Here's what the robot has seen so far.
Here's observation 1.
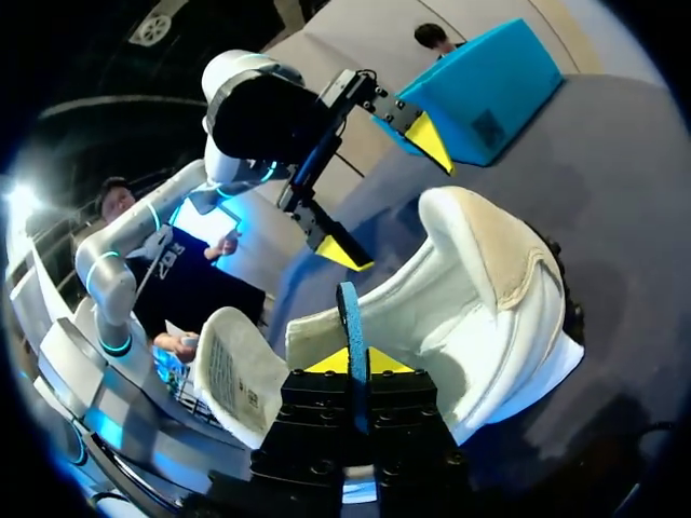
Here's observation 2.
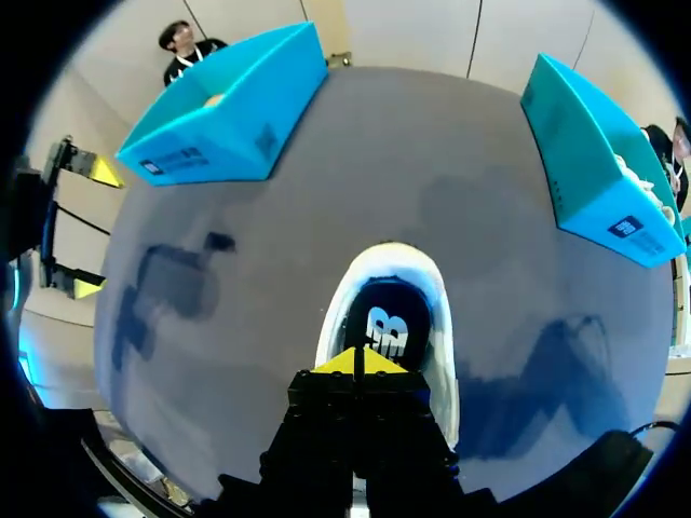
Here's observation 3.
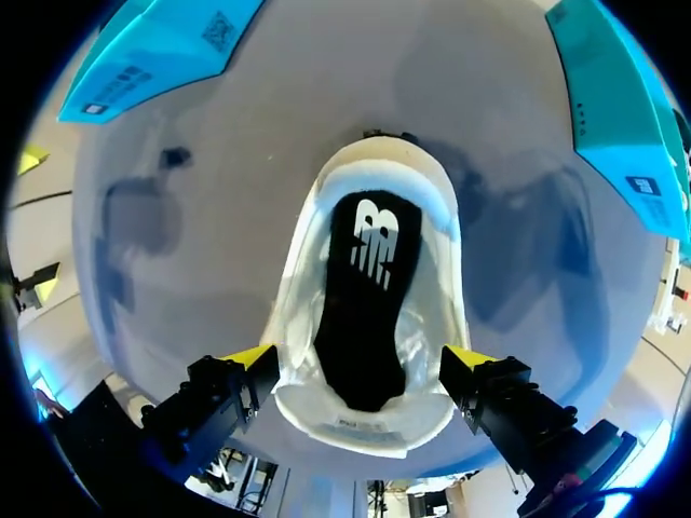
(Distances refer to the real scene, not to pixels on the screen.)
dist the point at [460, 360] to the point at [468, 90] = 8.7 in.
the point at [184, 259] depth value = 7.9 in.
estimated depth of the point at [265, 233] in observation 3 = 7.5 in.
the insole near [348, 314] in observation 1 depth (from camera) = 4.3 in.
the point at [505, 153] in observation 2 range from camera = 10.1 in.
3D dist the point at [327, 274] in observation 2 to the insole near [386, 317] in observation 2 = 4.5 in.
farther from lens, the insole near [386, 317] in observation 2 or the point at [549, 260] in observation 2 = The point at [549, 260] in observation 2.
